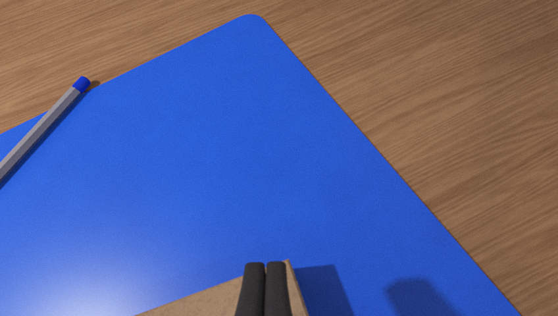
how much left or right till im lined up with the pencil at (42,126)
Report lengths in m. 0.153 m left or so.
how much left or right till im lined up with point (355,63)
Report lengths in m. 0.056 m right or so.
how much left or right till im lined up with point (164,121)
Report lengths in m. 0.071 m left or so.
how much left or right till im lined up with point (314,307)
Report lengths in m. 0.021 m right or so.
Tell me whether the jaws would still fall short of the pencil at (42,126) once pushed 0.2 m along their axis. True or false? false
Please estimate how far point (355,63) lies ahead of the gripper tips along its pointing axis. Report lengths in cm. It's 15.5 cm.
